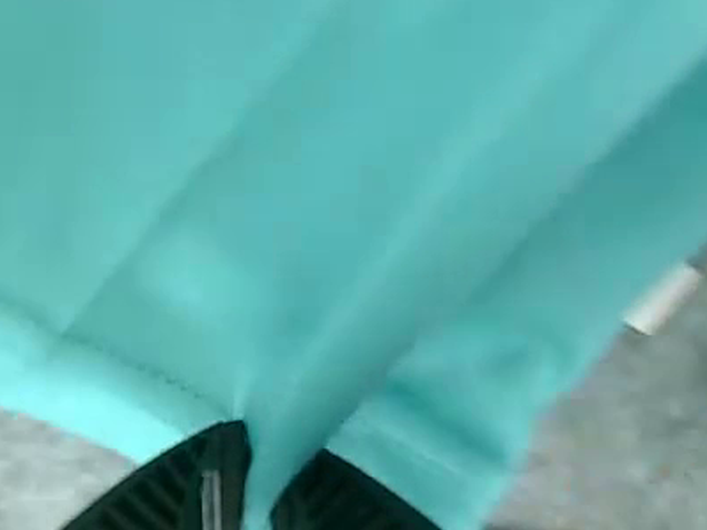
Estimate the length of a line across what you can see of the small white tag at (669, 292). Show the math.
True span ≈ 1.4 cm
Edge pixels: (634, 328), (693, 269)
Apparent span = √((693 − 634)² + (328 − 269)²) = 83 px
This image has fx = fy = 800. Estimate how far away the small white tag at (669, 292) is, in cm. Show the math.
Depth = focal length × true span / apparent span = 800 × 1.4 / 83 = 13.5 cm
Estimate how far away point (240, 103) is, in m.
0.126
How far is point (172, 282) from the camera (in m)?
0.133
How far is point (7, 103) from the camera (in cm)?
12.2
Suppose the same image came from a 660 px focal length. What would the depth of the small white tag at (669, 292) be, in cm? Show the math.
Depth = focal length × true span / apparent span = 660 × 1.4 / 83 = 11.1 cm
